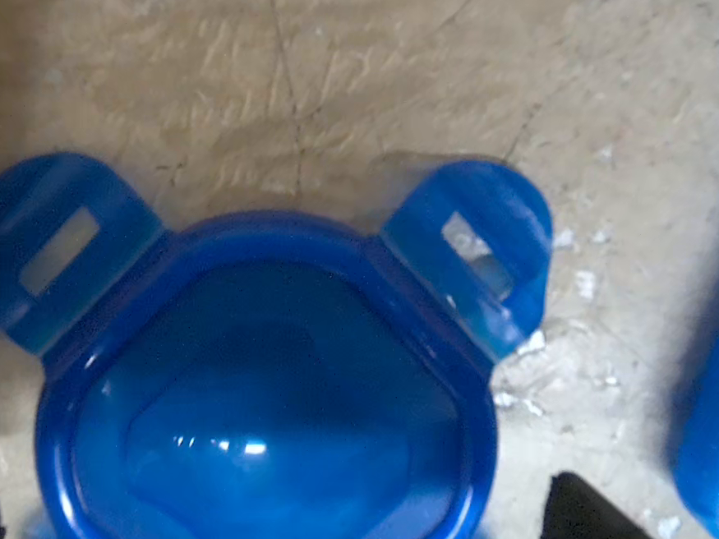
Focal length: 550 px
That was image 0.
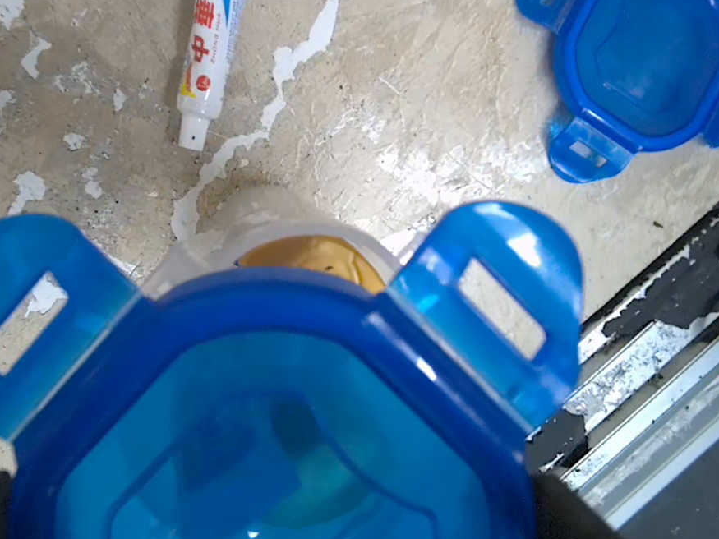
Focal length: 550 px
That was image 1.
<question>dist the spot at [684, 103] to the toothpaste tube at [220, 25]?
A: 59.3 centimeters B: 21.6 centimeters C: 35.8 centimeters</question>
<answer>B</answer>
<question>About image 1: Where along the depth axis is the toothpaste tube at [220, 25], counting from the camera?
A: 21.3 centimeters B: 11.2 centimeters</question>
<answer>A</answer>
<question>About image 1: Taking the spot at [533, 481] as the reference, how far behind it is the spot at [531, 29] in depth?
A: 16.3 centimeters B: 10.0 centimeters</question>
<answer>A</answer>
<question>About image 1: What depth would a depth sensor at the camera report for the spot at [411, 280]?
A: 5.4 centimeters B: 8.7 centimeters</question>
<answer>B</answer>
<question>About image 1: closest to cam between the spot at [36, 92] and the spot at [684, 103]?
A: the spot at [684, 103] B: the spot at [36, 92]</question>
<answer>B</answer>
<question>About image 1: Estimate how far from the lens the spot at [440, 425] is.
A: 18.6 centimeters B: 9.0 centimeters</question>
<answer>B</answer>
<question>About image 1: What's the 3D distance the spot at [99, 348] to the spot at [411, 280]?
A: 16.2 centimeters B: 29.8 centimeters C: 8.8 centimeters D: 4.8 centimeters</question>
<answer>D</answer>
